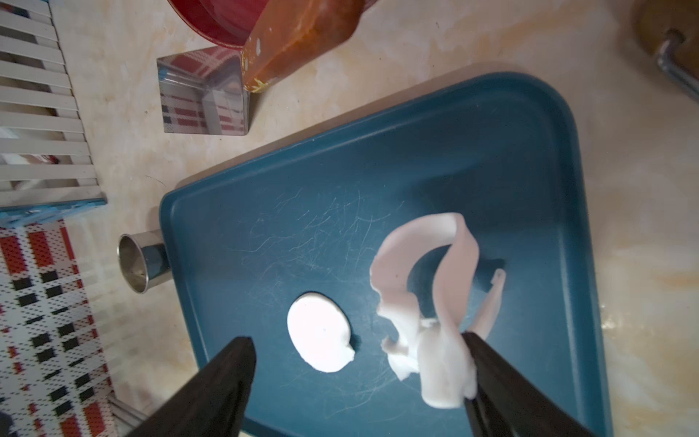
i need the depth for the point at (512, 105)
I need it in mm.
Roughly 126 millimeters
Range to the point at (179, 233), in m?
Roughly 0.292 meters
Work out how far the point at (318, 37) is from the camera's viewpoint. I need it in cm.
Roughly 7.9 centimeters
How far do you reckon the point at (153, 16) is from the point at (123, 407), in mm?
Roughly 666 millimeters
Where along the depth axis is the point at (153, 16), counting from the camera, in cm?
Roughly 25.6 centimeters
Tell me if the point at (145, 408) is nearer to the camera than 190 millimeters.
No
